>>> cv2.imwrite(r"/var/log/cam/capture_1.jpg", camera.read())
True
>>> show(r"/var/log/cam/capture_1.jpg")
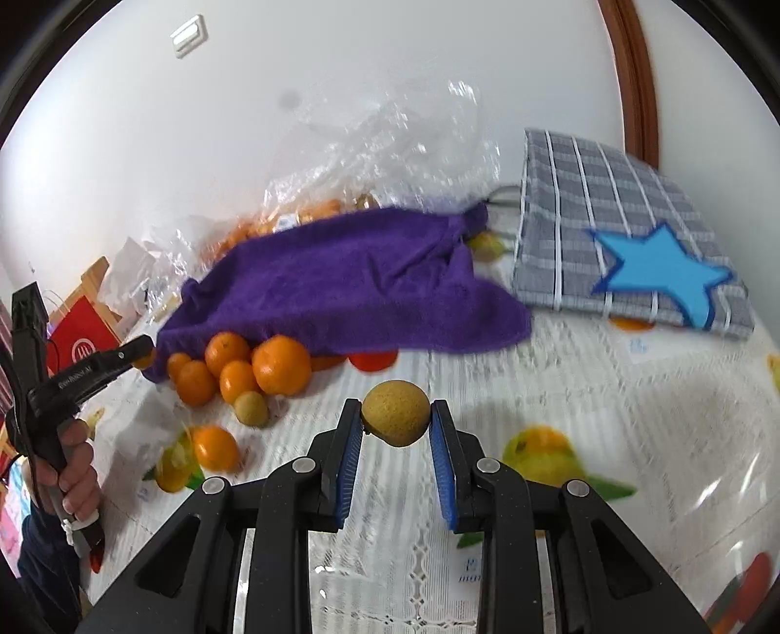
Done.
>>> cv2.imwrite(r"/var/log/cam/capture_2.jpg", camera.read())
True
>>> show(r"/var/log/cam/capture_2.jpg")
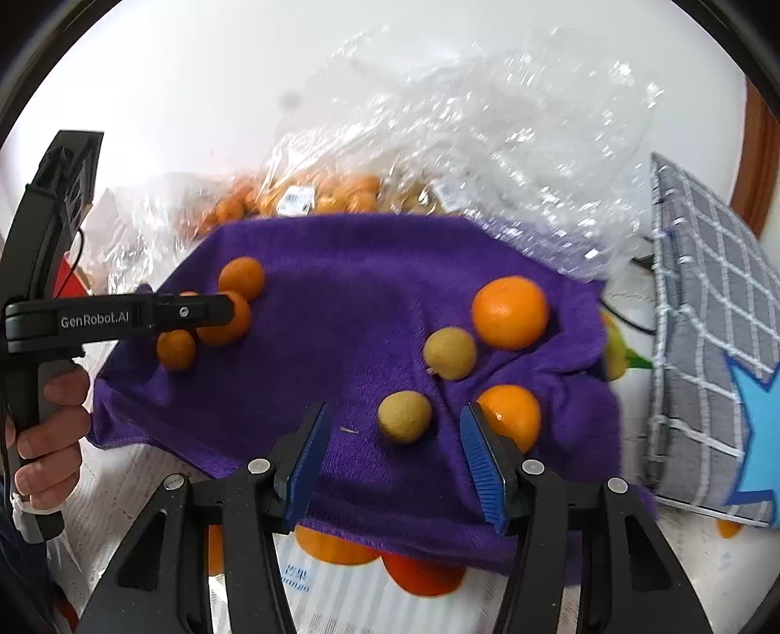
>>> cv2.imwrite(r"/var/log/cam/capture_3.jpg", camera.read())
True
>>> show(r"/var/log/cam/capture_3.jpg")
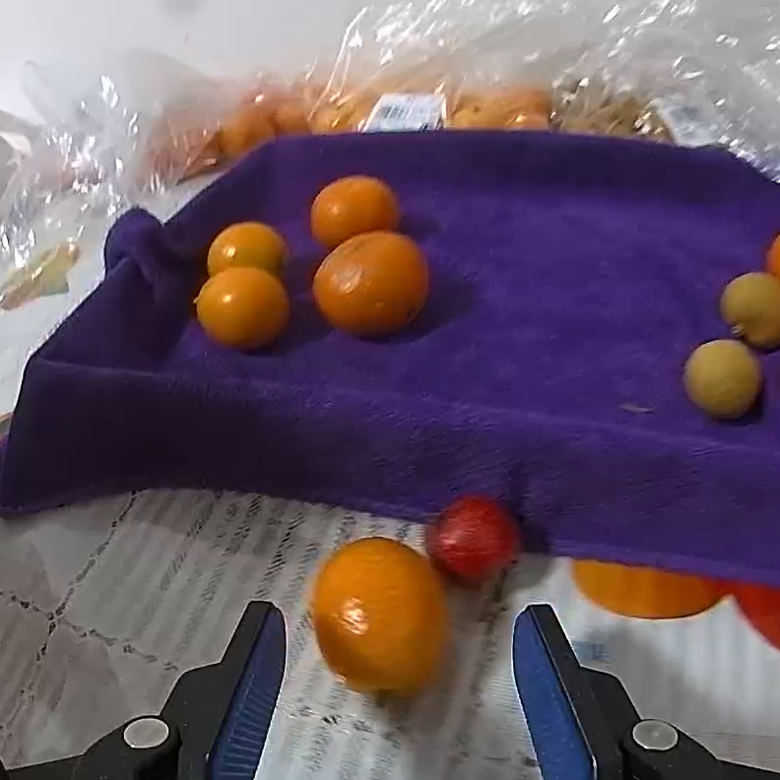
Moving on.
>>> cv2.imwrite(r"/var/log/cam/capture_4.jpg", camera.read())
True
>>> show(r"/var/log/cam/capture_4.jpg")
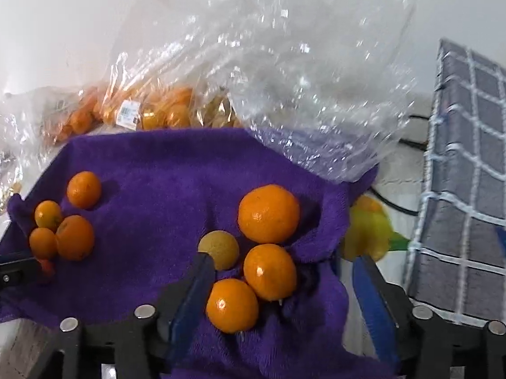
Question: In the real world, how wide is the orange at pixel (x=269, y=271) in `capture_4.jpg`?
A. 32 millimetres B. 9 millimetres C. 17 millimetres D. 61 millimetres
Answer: A

